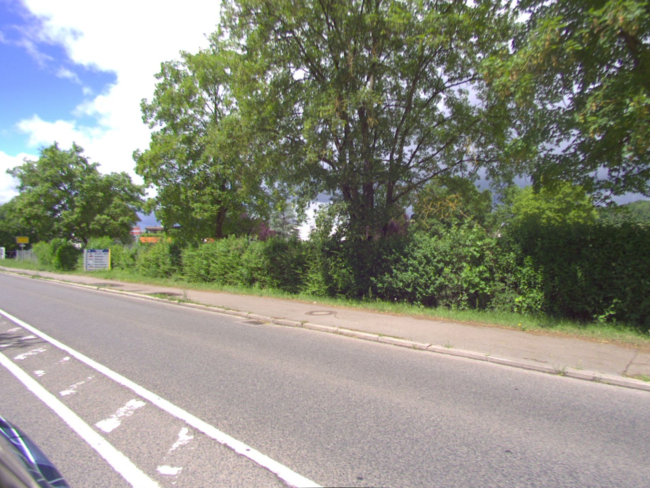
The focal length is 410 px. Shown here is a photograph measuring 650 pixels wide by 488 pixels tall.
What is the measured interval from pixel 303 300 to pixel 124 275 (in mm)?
16305

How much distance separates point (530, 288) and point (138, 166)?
1927 centimetres

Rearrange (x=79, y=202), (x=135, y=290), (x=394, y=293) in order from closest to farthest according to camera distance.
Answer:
(x=394, y=293)
(x=135, y=290)
(x=79, y=202)

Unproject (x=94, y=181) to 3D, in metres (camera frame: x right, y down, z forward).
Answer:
(-18.41, -4.84, 33.36)

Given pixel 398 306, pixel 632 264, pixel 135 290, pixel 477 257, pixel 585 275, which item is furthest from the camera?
pixel 135 290

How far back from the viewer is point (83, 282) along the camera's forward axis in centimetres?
2236

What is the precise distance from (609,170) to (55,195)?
34.7 metres

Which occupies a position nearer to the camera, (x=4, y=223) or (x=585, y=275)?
(x=585, y=275)

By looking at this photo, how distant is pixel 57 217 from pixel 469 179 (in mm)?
33007

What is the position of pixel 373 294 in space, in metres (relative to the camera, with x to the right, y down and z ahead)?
(1.40, 1.42, 11.67)

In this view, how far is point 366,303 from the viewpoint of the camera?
436 inches

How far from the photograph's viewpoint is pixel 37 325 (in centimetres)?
853

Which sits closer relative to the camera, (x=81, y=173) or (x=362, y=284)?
(x=362, y=284)

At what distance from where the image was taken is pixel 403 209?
1103cm

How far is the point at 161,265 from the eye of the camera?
22150 mm

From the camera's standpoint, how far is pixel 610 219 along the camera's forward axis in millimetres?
7839

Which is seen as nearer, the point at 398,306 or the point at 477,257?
the point at 477,257

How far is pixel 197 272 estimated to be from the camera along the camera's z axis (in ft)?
62.8

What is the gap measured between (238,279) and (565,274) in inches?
489

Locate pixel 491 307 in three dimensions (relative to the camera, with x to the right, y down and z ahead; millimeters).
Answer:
(4028, 1484, 9608)

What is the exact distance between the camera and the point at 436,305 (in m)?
11.7

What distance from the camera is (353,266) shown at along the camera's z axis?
12.4 metres

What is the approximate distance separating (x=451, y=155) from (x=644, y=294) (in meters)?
7.94
